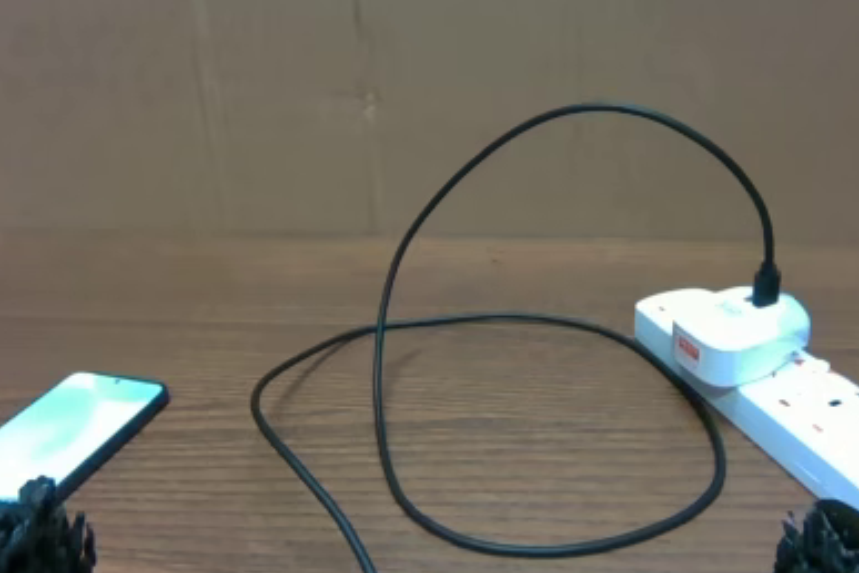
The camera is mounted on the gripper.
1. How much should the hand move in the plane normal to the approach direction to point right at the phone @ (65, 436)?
8.5 inches left, 7.0 inches down.
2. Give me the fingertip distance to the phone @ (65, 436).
14.8 inches.
